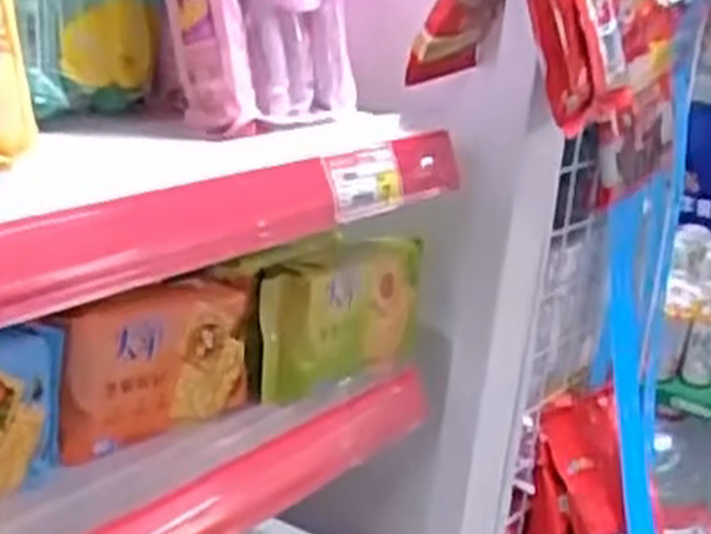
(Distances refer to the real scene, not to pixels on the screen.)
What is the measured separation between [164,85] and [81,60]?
7.9cm

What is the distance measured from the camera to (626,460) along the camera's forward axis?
971mm

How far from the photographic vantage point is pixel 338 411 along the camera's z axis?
0.76 m

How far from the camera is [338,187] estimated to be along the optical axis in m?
0.66

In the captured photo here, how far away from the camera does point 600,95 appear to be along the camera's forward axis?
0.75 m

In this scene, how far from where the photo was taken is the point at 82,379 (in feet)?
2.04

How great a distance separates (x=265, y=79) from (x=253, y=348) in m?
0.18

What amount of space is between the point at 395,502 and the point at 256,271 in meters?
0.30

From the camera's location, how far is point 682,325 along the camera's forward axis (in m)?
2.13

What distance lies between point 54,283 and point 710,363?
1.83m

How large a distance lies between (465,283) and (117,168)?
328 millimetres

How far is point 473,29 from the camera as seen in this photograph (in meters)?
0.78

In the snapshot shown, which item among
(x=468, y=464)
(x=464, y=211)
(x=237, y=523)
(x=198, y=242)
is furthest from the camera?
(x=468, y=464)

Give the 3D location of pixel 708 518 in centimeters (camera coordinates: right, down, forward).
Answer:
(68.2, 48.6, 218.5)

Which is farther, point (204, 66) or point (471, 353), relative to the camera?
point (471, 353)

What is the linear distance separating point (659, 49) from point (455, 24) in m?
0.20

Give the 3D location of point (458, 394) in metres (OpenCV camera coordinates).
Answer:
(0.082, 0.102, 0.904)

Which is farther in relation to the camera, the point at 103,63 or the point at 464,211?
the point at 464,211

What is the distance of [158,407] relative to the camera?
2.196ft

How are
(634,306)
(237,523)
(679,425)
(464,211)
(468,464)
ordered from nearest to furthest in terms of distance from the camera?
1. (237,523)
2. (464,211)
3. (468,464)
4. (634,306)
5. (679,425)

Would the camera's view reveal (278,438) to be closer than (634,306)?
Yes

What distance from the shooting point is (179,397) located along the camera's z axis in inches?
26.60

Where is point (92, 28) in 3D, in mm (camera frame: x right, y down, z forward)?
(-155, -140, 672)
